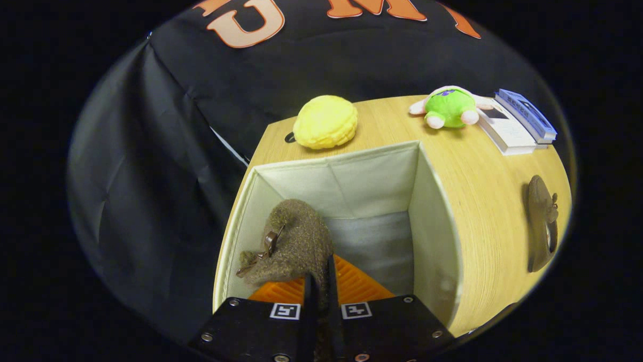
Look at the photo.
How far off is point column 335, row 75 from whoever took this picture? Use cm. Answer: 54.2 cm
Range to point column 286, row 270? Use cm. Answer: 9.7 cm
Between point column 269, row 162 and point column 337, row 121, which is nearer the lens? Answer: Point column 337, row 121
